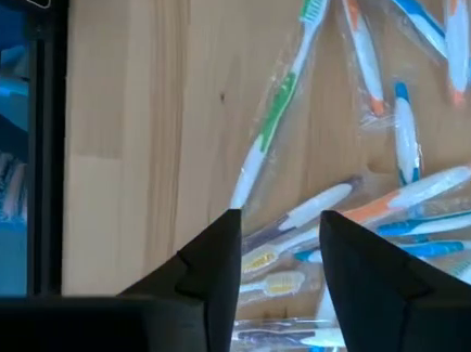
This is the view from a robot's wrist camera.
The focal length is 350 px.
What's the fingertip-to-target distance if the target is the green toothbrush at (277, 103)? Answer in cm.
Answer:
16.2
